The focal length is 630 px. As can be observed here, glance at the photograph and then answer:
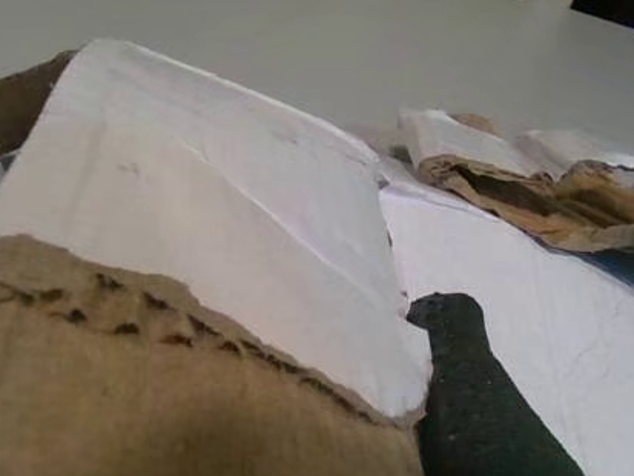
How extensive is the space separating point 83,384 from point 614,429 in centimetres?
10.4

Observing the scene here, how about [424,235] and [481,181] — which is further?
[481,181]

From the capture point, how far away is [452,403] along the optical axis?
6.6 centimetres

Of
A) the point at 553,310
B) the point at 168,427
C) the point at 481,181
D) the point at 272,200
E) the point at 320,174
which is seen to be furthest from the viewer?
the point at 481,181

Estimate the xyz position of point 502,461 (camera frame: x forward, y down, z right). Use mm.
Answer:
(59, 22, 18)

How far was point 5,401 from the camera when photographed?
6.5cm

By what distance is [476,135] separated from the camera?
206 millimetres

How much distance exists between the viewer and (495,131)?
0.221m

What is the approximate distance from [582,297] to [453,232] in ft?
0.121

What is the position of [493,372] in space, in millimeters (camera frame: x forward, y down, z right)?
(70, 16, 20)

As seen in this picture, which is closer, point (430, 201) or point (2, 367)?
point (2, 367)

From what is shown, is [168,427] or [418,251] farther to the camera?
[418,251]

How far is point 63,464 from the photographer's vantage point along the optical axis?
63 mm

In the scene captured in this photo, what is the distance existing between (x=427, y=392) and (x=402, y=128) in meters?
0.143

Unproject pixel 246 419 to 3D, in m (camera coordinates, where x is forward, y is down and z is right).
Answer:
(0.065, 0.019, -0.007)

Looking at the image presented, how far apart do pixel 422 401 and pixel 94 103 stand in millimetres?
67

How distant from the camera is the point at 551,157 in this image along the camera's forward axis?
0.665 feet

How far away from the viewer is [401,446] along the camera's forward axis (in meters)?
0.063

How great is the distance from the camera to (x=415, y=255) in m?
0.145

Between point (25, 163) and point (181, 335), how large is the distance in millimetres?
30

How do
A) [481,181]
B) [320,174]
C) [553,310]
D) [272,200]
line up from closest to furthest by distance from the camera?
[272,200], [320,174], [553,310], [481,181]

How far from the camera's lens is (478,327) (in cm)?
8.3
